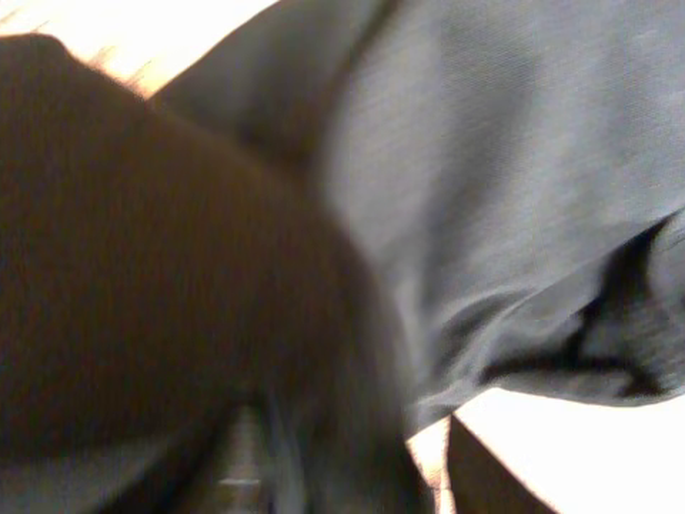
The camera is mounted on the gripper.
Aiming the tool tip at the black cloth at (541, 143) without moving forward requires 6.0 centimeters right and 4.1 centimeters up.
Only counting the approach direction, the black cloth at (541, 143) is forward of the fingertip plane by 7.5 centimeters.
